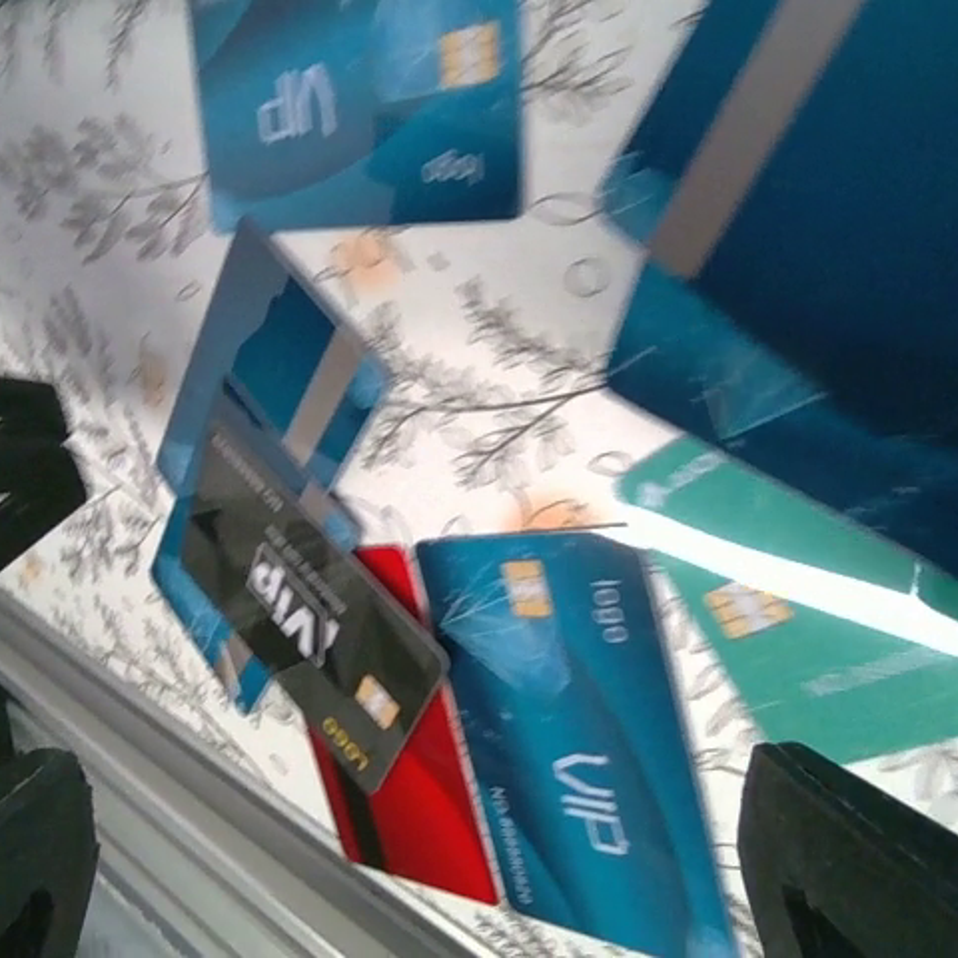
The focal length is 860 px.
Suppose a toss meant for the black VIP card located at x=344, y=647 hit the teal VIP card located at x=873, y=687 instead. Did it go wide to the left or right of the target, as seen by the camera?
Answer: Right
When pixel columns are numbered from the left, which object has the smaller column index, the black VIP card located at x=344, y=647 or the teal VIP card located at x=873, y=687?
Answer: The black VIP card
